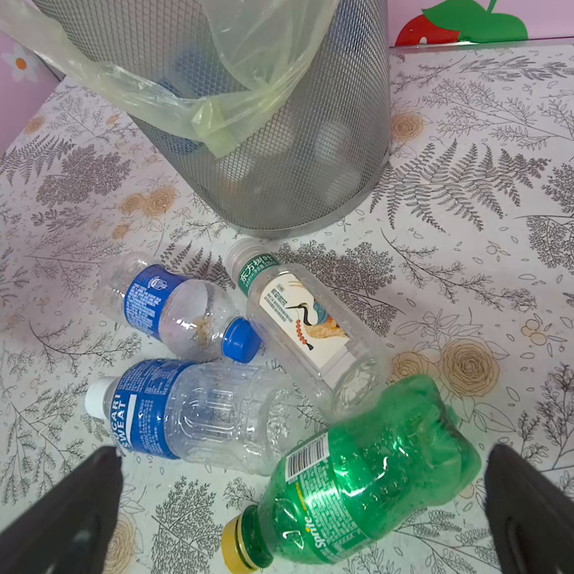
If I add a logo on one half, which half makes it overlap the Pocari Sweat bottle at (191, 410), right or left? left
Placing a thin print of this photo face down on a lightbox and looking down through the paper, which side would the Pocari Sweat bottle at (191, 410) appear on: right or left? right
When a scanner sweeps this picture from top to bottom, does it reach the bird-label bottle at (307, 323) later than the dented green Sprite bottle at (358, 485)? no
Trimming the picture strip by strip from its top, does the blue-capped bottle at (173, 309) survive longer than the dented green Sprite bottle at (358, 485)? no
So that the arms' paths don't cross, which object should the right-hand arm in the image handle, the blue-capped bottle at (173, 309) or the bird-label bottle at (307, 323)? the bird-label bottle
